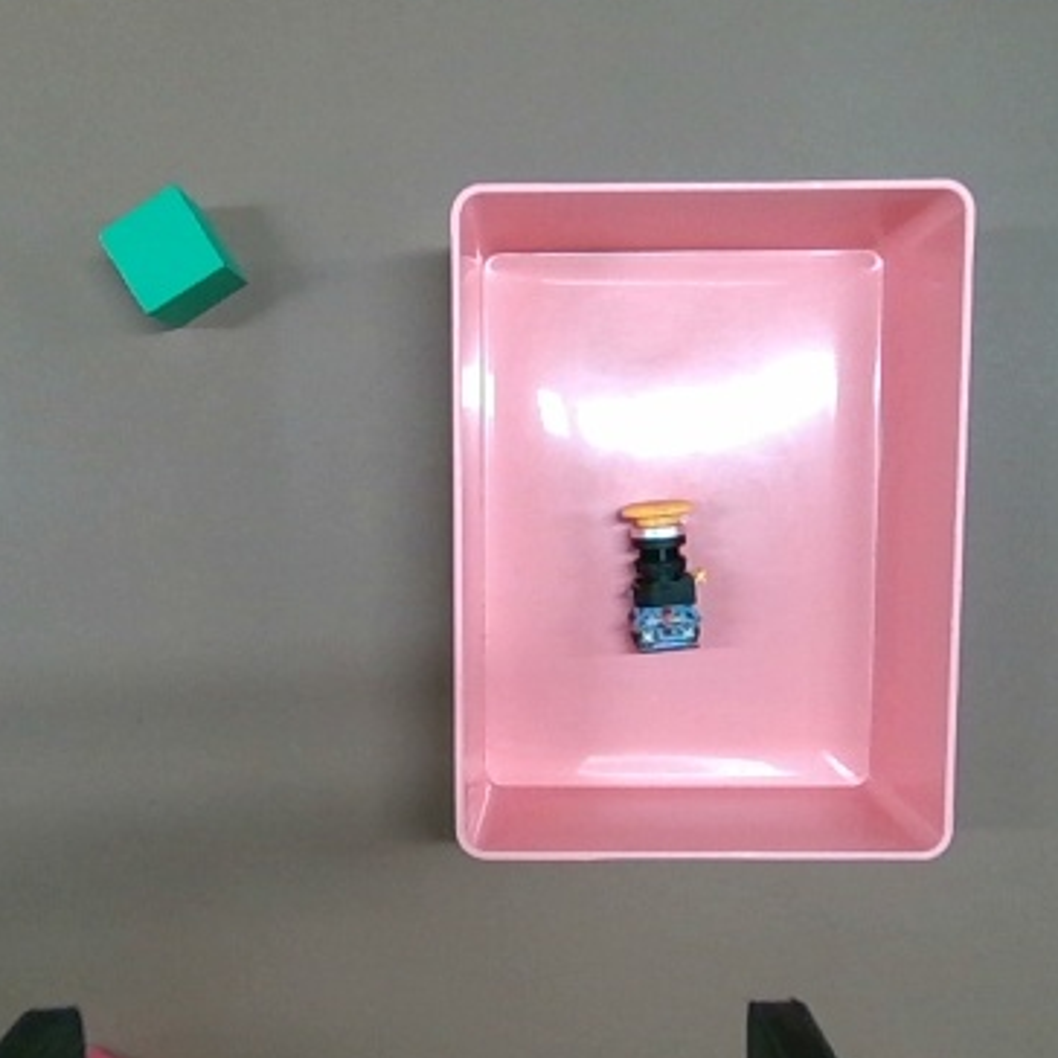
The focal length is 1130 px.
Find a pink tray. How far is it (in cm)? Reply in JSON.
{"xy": [748, 353], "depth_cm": 61.6}
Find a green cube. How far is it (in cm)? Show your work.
Pixel: (178, 271)
Opposite edges: (129, 286), (211, 231)
Span in the image = √((211 - 129)² + (286 - 231)²) = 99 px
Physical span ≈ 5.1 cm
Depth = focal length × physical span / span in the image = 1130 × 5.1 / 99 = 58.2 cm
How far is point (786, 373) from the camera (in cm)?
61.6
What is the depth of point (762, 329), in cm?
61.5
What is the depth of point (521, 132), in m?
0.607
